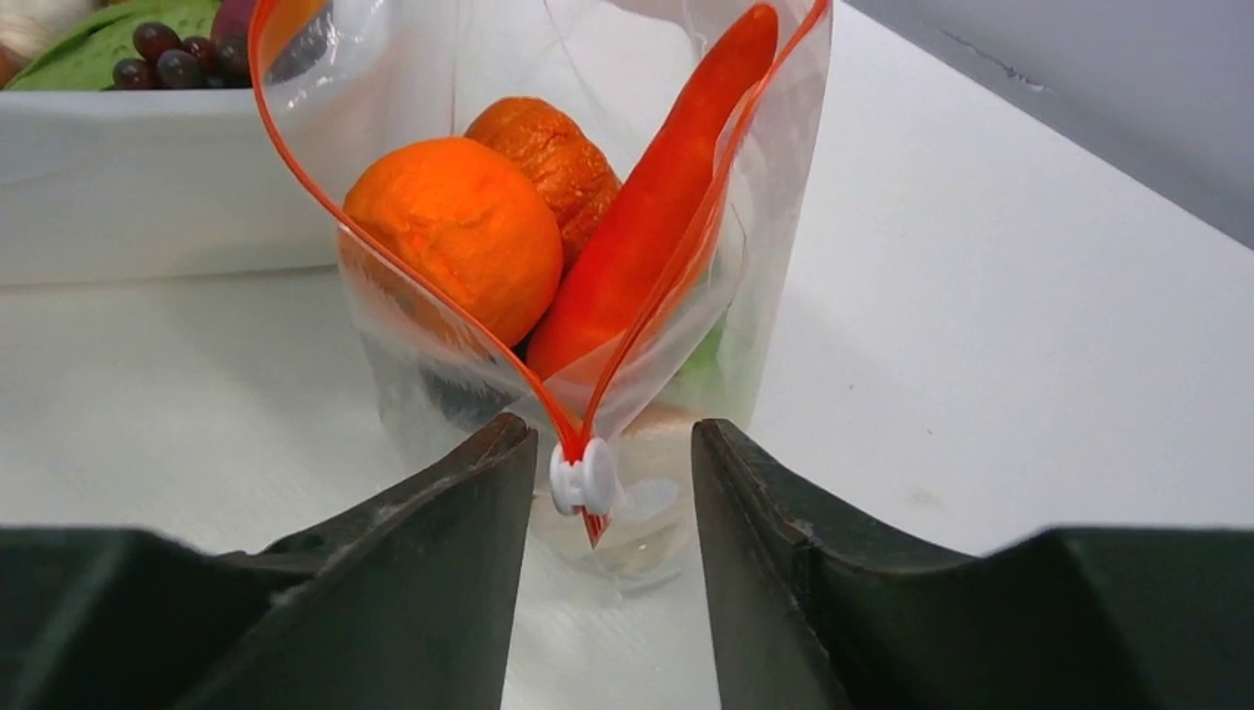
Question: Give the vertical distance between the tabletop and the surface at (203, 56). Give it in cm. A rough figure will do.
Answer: about 8 centimetres

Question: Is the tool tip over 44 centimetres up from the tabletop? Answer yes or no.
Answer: no

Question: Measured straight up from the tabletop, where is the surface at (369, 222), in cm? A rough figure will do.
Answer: about 18 centimetres

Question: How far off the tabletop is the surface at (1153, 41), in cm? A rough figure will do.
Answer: about 7 centimetres

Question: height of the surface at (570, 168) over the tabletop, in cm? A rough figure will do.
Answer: about 16 centimetres

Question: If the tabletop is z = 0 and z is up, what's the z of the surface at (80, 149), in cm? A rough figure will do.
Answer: about 12 centimetres

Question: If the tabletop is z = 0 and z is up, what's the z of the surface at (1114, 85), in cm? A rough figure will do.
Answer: about 3 centimetres

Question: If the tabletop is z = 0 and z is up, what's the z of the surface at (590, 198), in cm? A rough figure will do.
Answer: about 16 centimetres

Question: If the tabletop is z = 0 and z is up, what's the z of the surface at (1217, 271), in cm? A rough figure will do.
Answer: about 0 centimetres

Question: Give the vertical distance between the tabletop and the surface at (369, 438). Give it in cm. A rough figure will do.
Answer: about 0 centimetres

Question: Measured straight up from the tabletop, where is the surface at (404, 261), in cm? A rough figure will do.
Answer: about 18 centimetres

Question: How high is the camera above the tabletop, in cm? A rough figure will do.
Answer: about 33 centimetres

